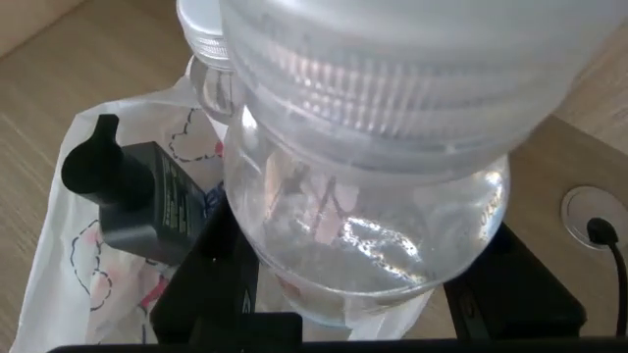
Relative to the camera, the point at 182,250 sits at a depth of 22 cm.
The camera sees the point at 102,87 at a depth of 35 cm.
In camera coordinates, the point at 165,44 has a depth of 37 cm.
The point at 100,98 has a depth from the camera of 34 cm.
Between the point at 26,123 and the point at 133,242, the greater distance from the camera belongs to the point at 26,123.
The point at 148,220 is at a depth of 18 cm.
